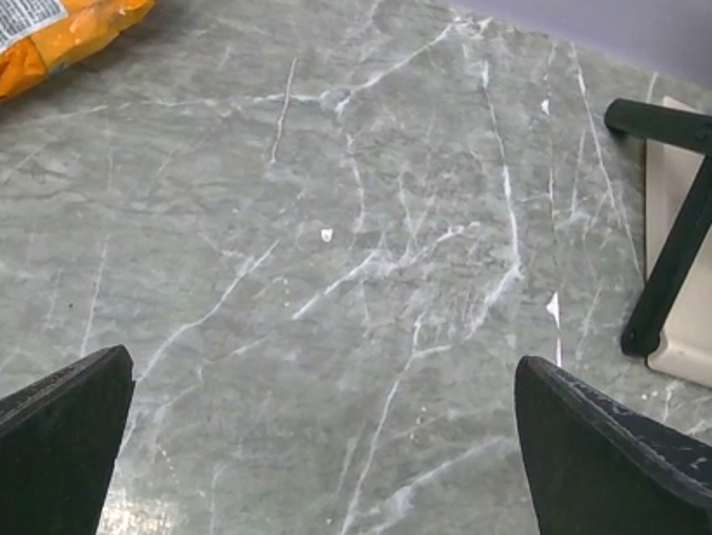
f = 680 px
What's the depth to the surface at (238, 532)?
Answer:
About 37.0 centimeters.
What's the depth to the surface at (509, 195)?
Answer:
About 54.0 centimeters.
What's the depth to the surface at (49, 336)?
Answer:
About 38.8 centimeters.
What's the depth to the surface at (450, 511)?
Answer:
About 41.1 centimeters.
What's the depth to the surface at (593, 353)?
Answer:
About 49.5 centimeters.
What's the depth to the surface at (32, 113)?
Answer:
About 44.8 centimeters.
